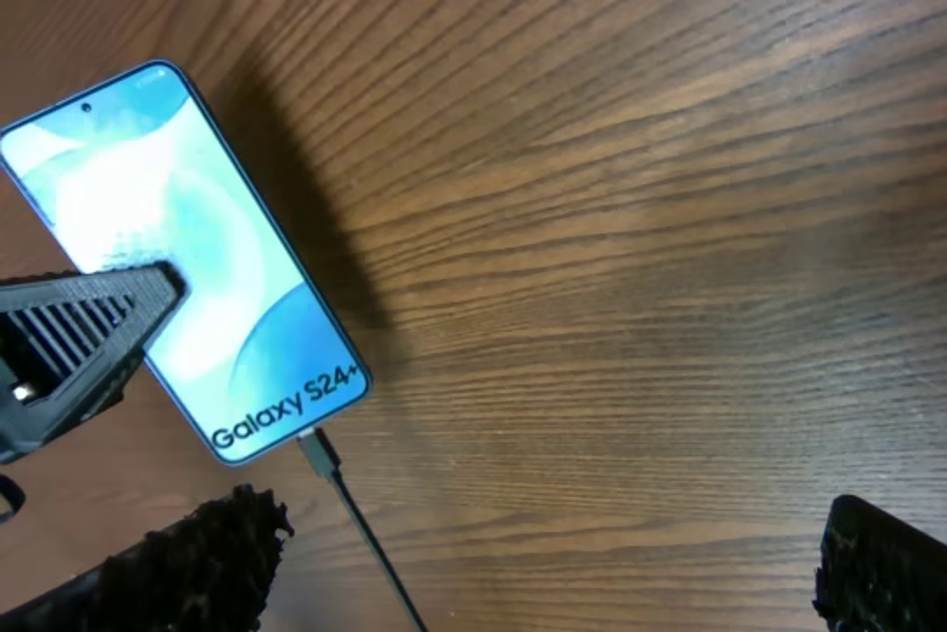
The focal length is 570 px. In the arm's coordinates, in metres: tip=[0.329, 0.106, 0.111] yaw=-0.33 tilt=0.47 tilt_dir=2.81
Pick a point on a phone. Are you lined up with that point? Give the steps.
Phone: pixel (118, 160)
Going straight down, the gripper lands at: (718, 285)
Error right in the picture: about -0.229 m
Error up in the picture: about 0.033 m
Picture right, in the arm's axes = (cos(yaw), sin(yaw)) = (cos(-0.33), sin(-0.33)) = (0.946, -0.324)
Picture up, in the arm's axes = (-sin(yaw), cos(yaw)) = (0.324, 0.946)
Move = error right * picture right + error up * picture up = -0.229 * (0.946, -0.324) + 0.033 * (0.324, 0.946) = (-0.206, 0.105) m
Goal = tip + move = (0.329, 0.106) + (-0.206, 0.105) = (0.123, 0.211) m
Length of the move = sqrt((-0.206)^2 + 0.105^2) = 0.231 m
Lined up (within 0.02 m)? 0.231 >= 0.02, so no
